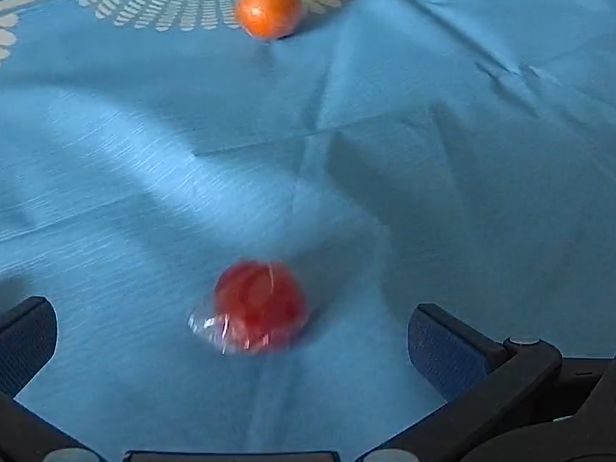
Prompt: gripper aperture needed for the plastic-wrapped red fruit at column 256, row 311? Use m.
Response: That'd be about 0.03 meters.

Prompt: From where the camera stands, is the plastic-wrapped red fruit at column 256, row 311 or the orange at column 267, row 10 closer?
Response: It's the plastic-wrapped red fruit.

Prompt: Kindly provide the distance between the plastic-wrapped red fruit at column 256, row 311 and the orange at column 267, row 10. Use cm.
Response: ~20 centimeters

